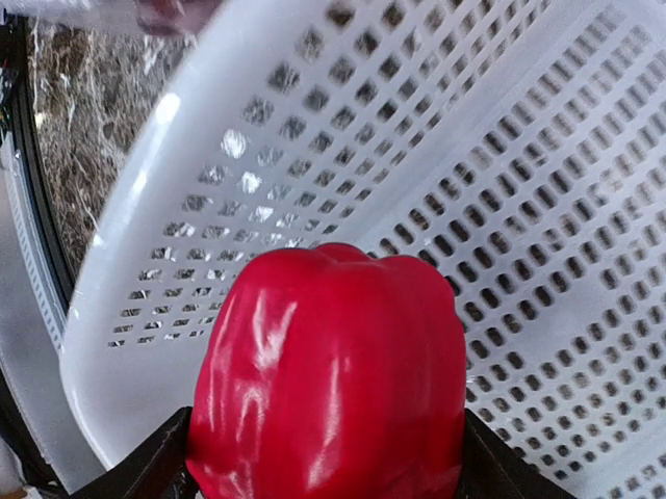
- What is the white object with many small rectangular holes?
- A plastic basket
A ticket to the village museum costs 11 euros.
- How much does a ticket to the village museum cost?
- 11 euros
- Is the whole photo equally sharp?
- No, parts of it are sharper while other areas, such as the right side, look blurry.
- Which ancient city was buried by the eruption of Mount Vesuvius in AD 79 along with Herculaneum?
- Pompeii
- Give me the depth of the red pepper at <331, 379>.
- Along the camera's viewing axis, the red pepper at <331, 379> is 6.5 cm out.
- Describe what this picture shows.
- A shiny red bell pepper is seen close up in front of a white perforated plastic basket, with a brown speckled surface at the upper left.
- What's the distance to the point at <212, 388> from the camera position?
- The distance between the lens and the point at <212, 388> is 7.6 cm.
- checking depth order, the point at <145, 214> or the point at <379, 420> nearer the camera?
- Of the point at <145, 214> and the point at <379, 420>, nearest the camera position is the point at <379, 420>.
